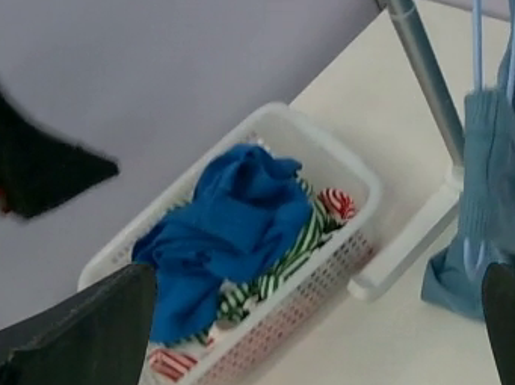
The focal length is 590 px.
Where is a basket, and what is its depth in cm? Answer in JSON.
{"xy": [290, 135], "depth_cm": 74.6}
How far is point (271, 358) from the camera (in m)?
0.66
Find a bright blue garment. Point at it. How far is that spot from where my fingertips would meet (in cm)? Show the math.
Where the fingertips would meet: at (317, 275), depth ≈ 14.9 cm
Bright blue garment: at (249, 207), depth ≈ 59.6 cm
Forward = object depth − fingertip depth = 59.6 − 14.9 = 44.7 cm
Right of the fingertips ≈ -7.3 cm
Down from the fingertips ≈ -1.0 cm
Distance = √(forward² + right² + down²) = √(44.7² + (-7.3)² + (-1.0)²) = 45.3 cm
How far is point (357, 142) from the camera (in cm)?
80.0
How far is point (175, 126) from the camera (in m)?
0.88
